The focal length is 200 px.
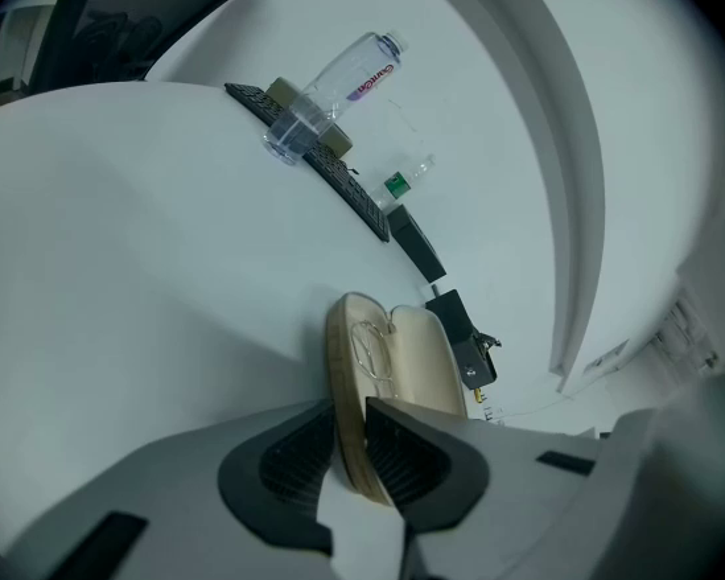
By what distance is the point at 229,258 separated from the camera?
113 millimetres

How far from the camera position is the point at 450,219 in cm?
67.1

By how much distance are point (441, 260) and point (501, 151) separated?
449 millimetres

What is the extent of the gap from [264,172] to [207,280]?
0.543ft

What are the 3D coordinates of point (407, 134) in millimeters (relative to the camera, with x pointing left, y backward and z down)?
(-135, -499, -454)

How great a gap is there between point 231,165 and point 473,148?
2.189 ft

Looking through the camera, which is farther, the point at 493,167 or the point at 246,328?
the point at 493,167

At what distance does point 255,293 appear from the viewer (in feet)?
0.386

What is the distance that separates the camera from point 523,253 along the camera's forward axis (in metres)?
0.735

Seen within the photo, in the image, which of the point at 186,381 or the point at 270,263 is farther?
the point at 270,263

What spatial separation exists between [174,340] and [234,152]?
0.204 metres

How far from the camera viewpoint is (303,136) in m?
0.224

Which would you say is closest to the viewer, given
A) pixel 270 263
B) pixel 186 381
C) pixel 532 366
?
pixel 186 381

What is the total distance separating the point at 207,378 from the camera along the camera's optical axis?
0.072 m

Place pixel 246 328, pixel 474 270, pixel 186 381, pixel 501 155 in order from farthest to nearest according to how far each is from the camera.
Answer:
pixel 474 270, pixel 501 155, pixel 246 328, pixel 186 381

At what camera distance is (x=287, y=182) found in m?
0.224

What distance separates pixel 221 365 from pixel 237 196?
0.455 ft

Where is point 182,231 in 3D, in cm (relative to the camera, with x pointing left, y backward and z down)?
(10.7, -9.2, -3.7)

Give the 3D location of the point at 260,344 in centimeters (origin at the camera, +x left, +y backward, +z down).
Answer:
(5.9, -10.4, 3.1)

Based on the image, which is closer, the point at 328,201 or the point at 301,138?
the point at 301,138

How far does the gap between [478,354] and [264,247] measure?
0.418m

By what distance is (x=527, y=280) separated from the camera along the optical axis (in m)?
0.830

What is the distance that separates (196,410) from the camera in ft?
0.198
